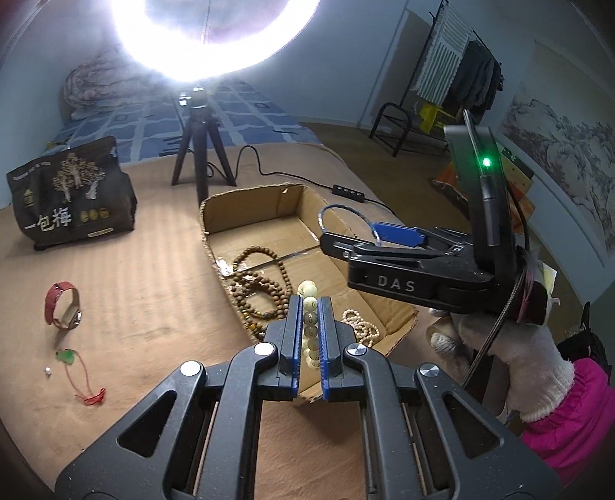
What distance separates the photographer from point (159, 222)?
316 mm

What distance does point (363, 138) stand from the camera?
5.984 ft

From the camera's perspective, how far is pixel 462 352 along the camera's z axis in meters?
0.132

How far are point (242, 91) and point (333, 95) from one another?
94.5cm

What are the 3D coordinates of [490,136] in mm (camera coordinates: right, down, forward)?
(93, -54, 85)

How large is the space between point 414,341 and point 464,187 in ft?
0.843

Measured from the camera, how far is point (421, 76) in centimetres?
132.7

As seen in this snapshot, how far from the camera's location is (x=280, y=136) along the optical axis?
25.65 inches

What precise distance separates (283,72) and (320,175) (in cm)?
133.4

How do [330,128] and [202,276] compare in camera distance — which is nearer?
[202,276]

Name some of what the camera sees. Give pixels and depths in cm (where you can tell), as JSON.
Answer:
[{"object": "tiny white bead", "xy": [47, 371]}, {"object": "tan blanket", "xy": [154, 269], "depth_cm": 26.1}, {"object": "cardboard box", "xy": [246, 200], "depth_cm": 32.3}, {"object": "cream bead bracelet", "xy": [309, 308]}, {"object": "black tripod", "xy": [202, 154], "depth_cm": 30.0}, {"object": "green pendant", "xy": [66, 354]}]

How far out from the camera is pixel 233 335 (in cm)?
23.8

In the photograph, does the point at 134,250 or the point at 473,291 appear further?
the point at 134,250

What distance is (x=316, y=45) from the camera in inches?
49.09

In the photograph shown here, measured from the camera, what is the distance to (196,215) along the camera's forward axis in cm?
34.8

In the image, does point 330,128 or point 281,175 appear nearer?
point 281,175

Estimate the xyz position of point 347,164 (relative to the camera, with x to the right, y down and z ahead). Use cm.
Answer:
(24.0, -47.9, 138.3)

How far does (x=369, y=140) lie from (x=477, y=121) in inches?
49.74
